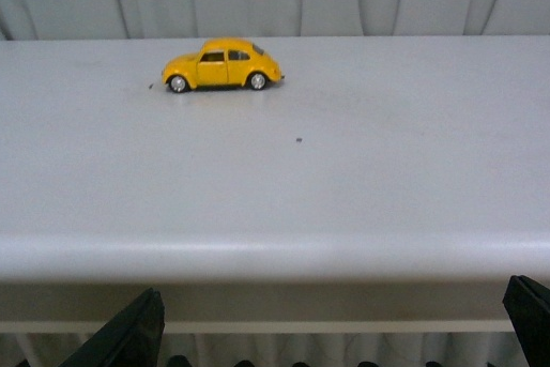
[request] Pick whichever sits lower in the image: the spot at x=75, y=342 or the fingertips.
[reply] the spot at x=75, y=342
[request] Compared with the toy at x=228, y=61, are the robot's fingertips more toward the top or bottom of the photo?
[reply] bottom
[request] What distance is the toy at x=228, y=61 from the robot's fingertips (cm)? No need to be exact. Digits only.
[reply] 37
